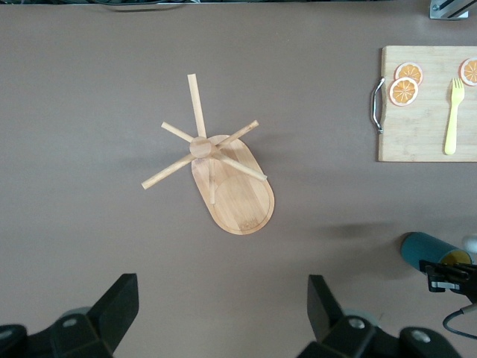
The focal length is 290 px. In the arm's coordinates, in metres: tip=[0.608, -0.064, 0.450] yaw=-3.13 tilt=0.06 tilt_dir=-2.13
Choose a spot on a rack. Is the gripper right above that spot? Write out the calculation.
Rack: at (235, 187)
Spot straight below the gripper: (229, 203)
Gap right in the image ≈ 0.012 m
Gap up in the image ≈ 0.034 m
Image right, in the arm's axes = (cos(yaw), sin(yaw)) = (cos(-3.13), sin(-3.13)) = (-1.000, -0.012)
Image up, in the arm's axes = (-sin(yaw), cos(yaw)) = (0.012, -1.000)
Move = gap right × image right + gap up × image up = 0.012 × (-1.000, -0.012) + 0.034 × (0.012, -1.000) = (-0.012, -0.034) m
Goal = tip + move = (0.608, -0.064) + (-0.012, -0.034) = (0.596, -0.098) m
Distance to move = √((-0.012)² + (-0.034)²) = 0.036 m
Lined up (within 0.02 m)? 0.036 ≥ 0.02, so no
